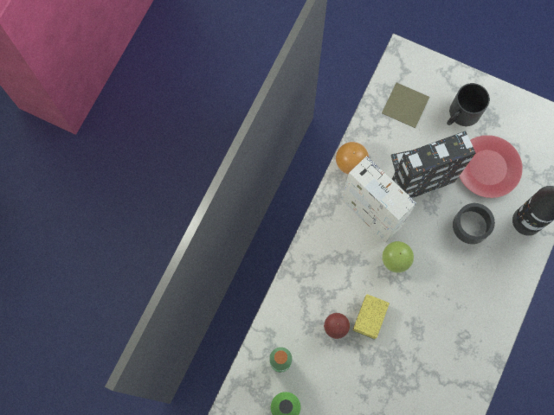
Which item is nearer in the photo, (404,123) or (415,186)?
(415,186)

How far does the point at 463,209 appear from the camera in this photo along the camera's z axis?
2.026 meters

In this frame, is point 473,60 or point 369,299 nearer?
point 369,299

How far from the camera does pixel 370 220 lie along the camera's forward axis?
2006mm

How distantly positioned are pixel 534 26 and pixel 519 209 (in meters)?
1.412

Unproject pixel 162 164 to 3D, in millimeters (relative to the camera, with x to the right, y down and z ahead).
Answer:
(-423, -158, 3021)

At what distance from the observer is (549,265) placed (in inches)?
115.13

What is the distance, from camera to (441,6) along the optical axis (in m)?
3.191

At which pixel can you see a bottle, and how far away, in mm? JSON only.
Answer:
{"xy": [280, 360], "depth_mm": 1850}

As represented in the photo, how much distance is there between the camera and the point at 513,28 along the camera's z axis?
124.65 inches

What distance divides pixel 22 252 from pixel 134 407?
2.250 feet

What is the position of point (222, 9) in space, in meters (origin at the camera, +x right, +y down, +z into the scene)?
(-0.210, -0.773, 3.187)

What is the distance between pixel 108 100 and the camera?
3.087m

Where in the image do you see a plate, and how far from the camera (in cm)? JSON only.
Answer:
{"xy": [492, 167], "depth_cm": 210.1}

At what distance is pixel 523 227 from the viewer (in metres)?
2.018

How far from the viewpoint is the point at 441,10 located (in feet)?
10.453

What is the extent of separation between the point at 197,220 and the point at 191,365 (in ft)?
3.478

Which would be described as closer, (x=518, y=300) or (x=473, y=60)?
(x=518, y=300)

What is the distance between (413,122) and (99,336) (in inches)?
54.56
